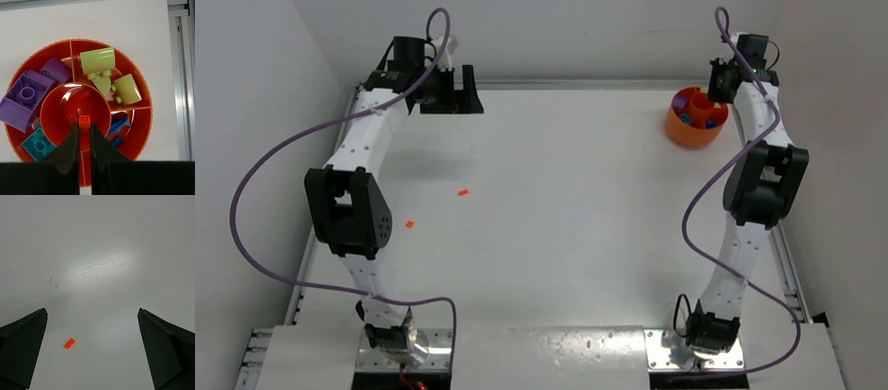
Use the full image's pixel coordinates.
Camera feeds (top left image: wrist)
**What's the distance between the blue brick near [120, 124] and the teal brick near [39, 144]?
A. 9.4cm
B. 16.0cm**
A

**What's the distance between the central cup near [70, 101] and the metal rail near [192, 76]?
A. 20.3cm
B. 40.8cm**
A

**What's the distance between the point at [9, 15] and the point at [5, 102]?
A. 16.9cm
B. 8.0cm**
A

**What's the distance between the point at [154, 0] and the point at [4, 91]?
A. 91.8cm
B. 48.6cm
C. 25.7cm**
C

**What's the distance between the point at [78, 12] and the point at [171, 34]?
A. 45.2cm
B. 25.7cm
C. 79.4cm
D. 14.6cm**
D

**From this vantage point, how far off is the teal brick near [39, 144]?
A. 20.4cm
B. 210.4cm
C. 96.6cm
D. 44.4cm**
A

